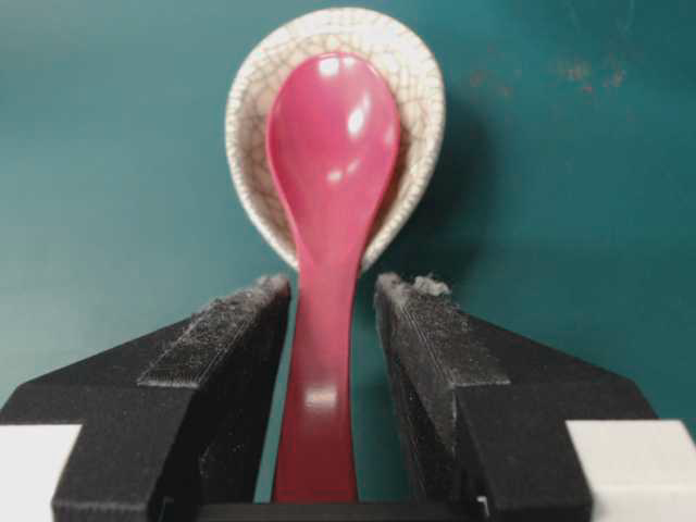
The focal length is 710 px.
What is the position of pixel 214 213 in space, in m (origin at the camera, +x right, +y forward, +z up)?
(-0.040, 0.221, 0.018)

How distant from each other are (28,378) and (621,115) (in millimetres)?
194

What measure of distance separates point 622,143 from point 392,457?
0.389 feet

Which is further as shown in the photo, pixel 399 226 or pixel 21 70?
pixel 21 70

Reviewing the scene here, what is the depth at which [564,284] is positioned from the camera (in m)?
0.20

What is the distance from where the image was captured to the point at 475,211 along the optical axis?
0.21 metres

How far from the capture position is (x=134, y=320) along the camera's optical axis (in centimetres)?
20.6

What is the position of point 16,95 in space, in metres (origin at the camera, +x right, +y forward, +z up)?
(-0.119, 0.257, 0.064)

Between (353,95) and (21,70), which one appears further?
(21,70)

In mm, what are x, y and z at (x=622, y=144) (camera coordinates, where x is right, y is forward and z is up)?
(85, 216, 39)

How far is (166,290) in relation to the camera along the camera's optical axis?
210mm

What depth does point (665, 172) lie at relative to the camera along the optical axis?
20.9cm

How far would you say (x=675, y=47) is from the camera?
0.23 m

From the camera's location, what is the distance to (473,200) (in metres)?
0.21

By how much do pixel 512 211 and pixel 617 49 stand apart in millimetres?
73

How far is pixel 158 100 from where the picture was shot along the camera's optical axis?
0.25m

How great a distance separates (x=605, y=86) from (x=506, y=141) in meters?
0.04

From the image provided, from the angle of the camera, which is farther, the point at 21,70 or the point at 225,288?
the point at 21,70

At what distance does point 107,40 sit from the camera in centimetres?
26.5

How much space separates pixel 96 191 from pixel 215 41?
0.07 meters

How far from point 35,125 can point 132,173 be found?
46mm
